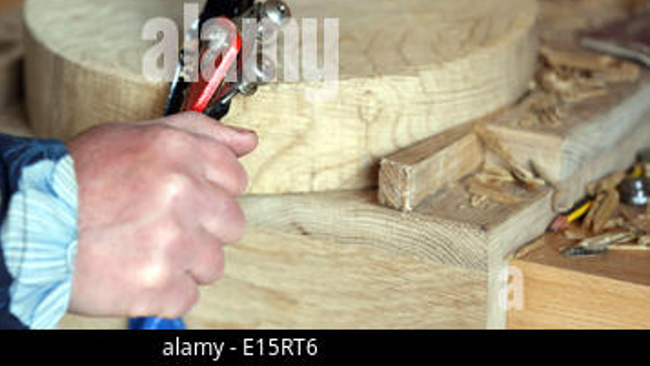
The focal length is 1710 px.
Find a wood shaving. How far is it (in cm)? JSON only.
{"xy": [576, 59], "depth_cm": 121.7}
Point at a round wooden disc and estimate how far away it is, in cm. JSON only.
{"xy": [385, 50], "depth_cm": 111.4}
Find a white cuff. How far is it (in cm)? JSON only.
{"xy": [42, 241], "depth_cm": 89.0}
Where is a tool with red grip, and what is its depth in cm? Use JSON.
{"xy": [224, 62], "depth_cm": 101.1}
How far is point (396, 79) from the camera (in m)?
1.069
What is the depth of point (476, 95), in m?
1.110
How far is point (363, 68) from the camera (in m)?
1.080
